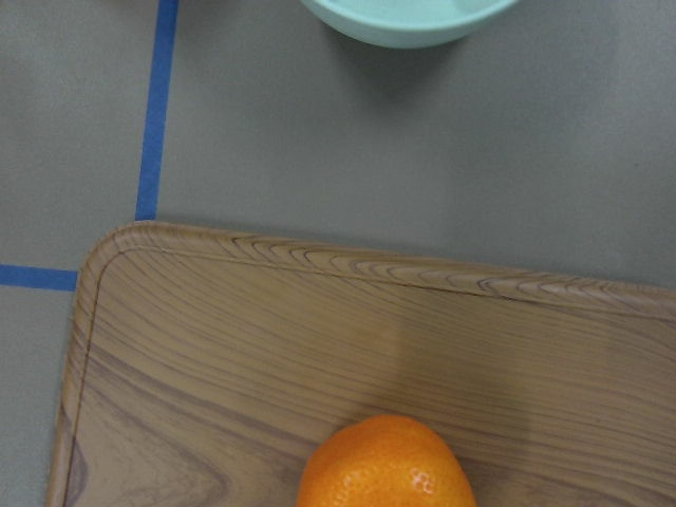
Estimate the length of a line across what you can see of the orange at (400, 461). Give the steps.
Actual size ≈ 5.9 cm
Edge pixels: (307, 461), (456, 461)
Size in pixels = 456 - 307 = 149 px
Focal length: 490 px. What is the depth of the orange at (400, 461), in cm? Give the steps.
Distance = focal length × actual size / size in pixels = 490 × 5.9 / 149 = 19.4 cm
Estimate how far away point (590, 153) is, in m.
0.237
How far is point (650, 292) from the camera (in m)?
0.221
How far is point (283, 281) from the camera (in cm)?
22.3
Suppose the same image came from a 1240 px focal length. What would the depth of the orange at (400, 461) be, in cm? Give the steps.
Distance = focal length × actual size / size in pixels = 1240 × 5.9 / 149 = 49.1 cm
